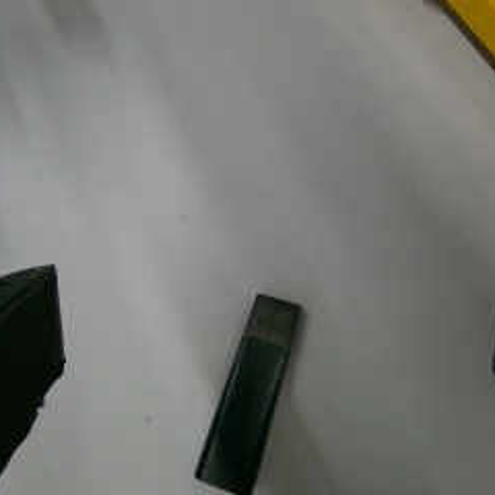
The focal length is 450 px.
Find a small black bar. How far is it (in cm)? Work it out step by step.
Location: (250, 407)
Edges: (226, 386), (274, 402)
Size in the image = √((274 - 226)² + (402 - 386)²) = 51 px
Physical size ≈ 1.6 cm
Depth = focal length · physical size / size in the image = 450 · 1.6 / 51 = 14.1 cm
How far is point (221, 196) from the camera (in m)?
0.18
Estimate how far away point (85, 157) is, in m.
0.19
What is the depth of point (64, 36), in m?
0.21
